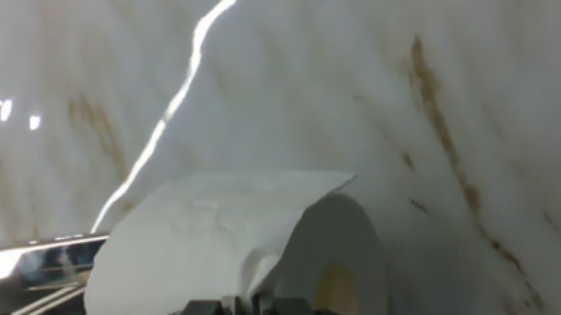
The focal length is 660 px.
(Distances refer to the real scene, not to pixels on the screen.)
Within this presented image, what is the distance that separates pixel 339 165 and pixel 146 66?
126 mm

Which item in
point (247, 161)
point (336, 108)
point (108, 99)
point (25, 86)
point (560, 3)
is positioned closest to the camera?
point (560, 3)

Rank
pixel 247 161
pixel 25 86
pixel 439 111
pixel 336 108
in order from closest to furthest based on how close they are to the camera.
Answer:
pixel 439 111
pixel 336 108
pixel 247 161
pixel 25 86

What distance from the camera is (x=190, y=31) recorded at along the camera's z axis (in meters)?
0.352

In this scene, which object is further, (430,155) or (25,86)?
(25,86)

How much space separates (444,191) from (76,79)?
22.4 centimetres

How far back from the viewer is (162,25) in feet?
1.181

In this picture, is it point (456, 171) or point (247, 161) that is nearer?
point (456, 171)

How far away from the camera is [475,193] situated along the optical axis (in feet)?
0.951

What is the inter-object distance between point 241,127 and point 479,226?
4.93 inches

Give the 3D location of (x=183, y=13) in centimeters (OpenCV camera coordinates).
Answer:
(-5.3, -7.8, 35.4)

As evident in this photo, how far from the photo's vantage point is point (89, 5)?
15.06 inches

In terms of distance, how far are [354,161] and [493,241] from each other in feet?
0.230

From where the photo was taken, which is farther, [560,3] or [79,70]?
[79,70]

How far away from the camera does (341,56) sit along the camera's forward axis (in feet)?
1.032

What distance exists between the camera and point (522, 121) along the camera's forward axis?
281 millimetres

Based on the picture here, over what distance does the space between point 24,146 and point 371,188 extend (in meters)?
0.226

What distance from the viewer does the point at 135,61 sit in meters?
0.369

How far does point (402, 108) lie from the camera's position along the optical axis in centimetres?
30.3

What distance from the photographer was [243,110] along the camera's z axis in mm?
339

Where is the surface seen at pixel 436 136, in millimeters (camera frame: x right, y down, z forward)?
(69, -10, 296)

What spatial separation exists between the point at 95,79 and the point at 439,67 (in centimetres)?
19.9

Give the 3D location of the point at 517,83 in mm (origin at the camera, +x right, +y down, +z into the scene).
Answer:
(100, -31, 281)
